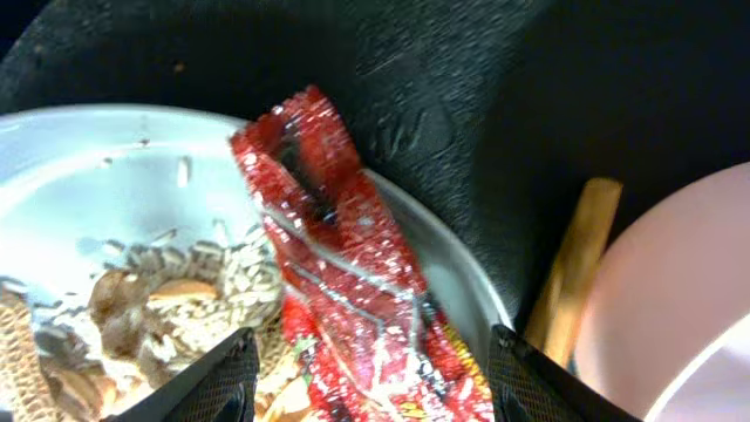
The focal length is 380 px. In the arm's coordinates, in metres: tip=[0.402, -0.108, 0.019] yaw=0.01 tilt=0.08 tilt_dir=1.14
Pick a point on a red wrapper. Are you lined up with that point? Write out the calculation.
Red wrapper: at (340, 281)
Spot straight below the gripper: (372, 346)
Error right in the picture ≈ -0.007 m
Error up in the picture ≈ 0.022 m
Picture right, in the arm's axes = (cos(yaw), sin(yaw)) = (cos(0.01), sin(0.01)) = (1.000, 0.010)
Picture up, in the arm's axes = (-sin(yaw), cos(yaw)) = (-0.010, 1.000)
Move = error right · picture right + error up · picture up = -0.007 · (1.000, 0.010) + 0.022 · (-0.010, 1.000) = (-0.007, 0.022) m
New position = tip + move = (0.402, -0.108) + (-0.007, 0.022) = (0.395, -0.086) m
Distance to move = √((-0.007)² + 0.022²) = 0.023 m
Lined up (within 0.02 m)? 0.023 ≥ 0.02, so no
